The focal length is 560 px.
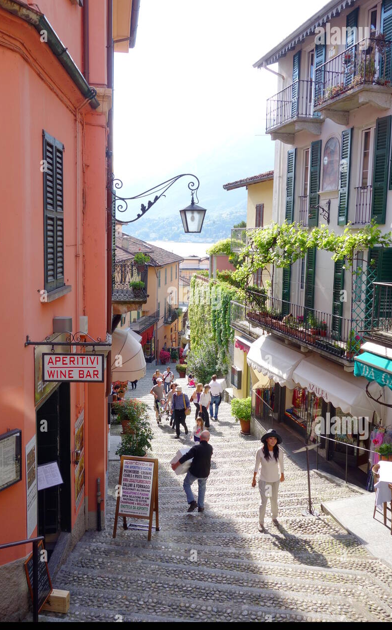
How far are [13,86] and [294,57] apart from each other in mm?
14985

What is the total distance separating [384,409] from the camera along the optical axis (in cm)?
1269

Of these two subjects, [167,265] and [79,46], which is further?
[167,265]

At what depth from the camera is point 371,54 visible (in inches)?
509

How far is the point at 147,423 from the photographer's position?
1234 centimetres

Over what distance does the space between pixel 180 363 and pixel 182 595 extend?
38.0 meters

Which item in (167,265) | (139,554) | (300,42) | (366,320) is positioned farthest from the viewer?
(167,265)

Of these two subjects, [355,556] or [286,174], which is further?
[286,174]

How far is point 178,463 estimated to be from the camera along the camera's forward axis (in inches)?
396

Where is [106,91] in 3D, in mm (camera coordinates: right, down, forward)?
(-1401, -3478, 8807)

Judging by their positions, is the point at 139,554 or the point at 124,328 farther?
the point at 124,328

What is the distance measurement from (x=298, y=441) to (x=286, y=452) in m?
1.64

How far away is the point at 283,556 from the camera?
328 inches

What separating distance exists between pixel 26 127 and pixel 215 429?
14161mm

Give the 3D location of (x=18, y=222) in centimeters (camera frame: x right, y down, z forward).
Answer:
(-168, -88, 533)

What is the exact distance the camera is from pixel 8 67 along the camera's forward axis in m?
5.13

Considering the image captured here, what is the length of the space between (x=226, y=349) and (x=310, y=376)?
1096 cm

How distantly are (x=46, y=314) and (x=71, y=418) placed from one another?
2.03m

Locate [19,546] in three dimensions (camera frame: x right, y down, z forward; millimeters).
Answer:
(-1733, 2278, 5515)

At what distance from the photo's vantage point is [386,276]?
12771 mm

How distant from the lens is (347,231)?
43.1 ft

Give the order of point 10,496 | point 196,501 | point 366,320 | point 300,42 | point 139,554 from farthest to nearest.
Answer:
point 300,42 → point 366,320 → point 196,501 → point 139,554 → point 10,496
